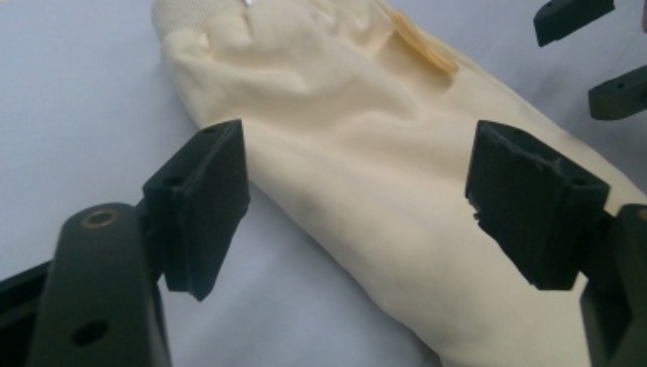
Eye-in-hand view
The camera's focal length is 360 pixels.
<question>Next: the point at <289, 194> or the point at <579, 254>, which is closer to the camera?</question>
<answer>point at <579, 254></answer>
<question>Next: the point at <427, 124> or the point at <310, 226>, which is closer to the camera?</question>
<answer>point at <310, 226></answer>
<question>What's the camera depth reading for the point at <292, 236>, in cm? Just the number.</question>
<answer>18.1</answer>
